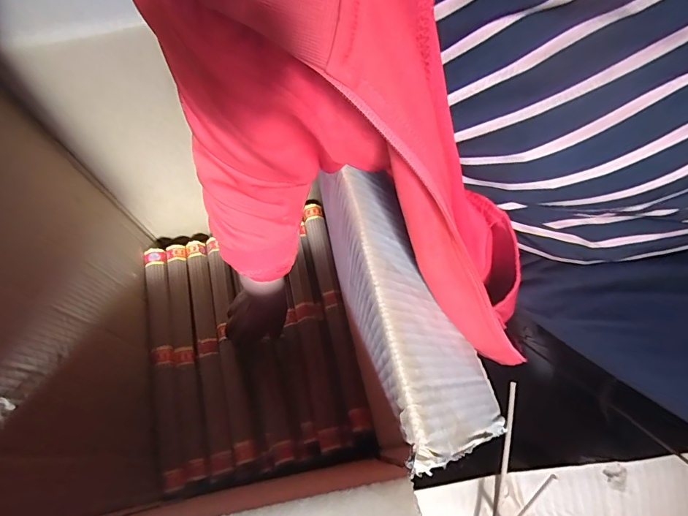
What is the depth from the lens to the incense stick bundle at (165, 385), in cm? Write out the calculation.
Edges: (153, 248), (176, 492)
Actual span parallel to the image plane ≈ 36.1 cm
Apparent span = √((176 − 153)² + (492 − 248)²) = 245 px
Focal length ≈ 420 px
Depth = focal length × actual span / apparent span = 420 × 36.1 / 245 = 61.9 cm
